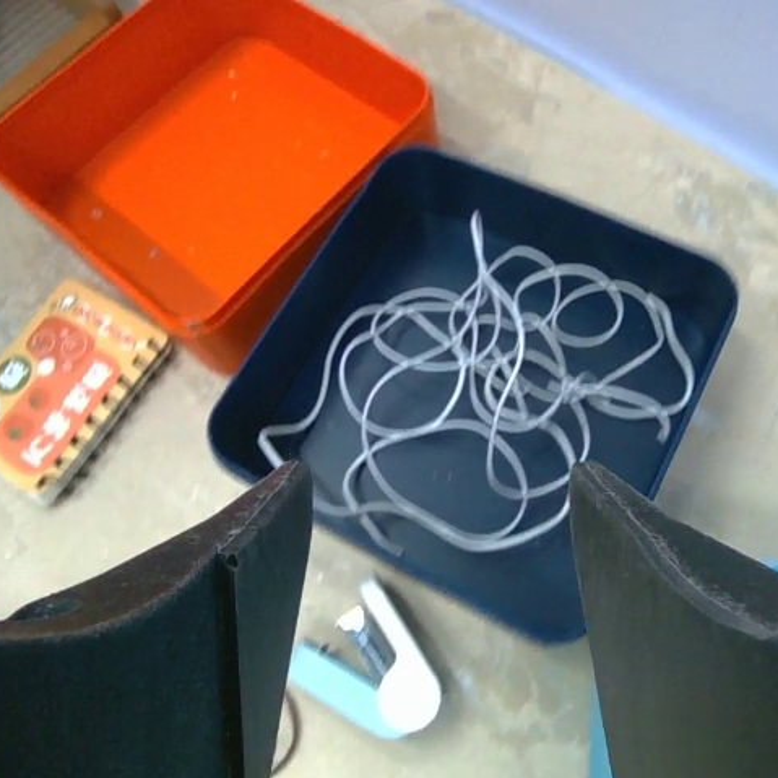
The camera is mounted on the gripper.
(1) Distance check: which is closer to the gripper's fingertips, the small orange notebook or the orange tray at (192, 150)?
Solution: the small orange notebook
(2) Please say whether the navy tray at (397, 247) appears left or right of the orange tray at (192, 150) in the photo.
Solution: right
(3) If the robot picked up the navy tray at (397, 247) and carried it over to the small orange notebook, would it move up or down in the image?
Solution: down
(4) Would advancing the gripper 0.5 metres along its pointing direction carry the fingertips beyond the point level with the navy tray at (397, 247)? Reply YES or NO.
Solution: YES
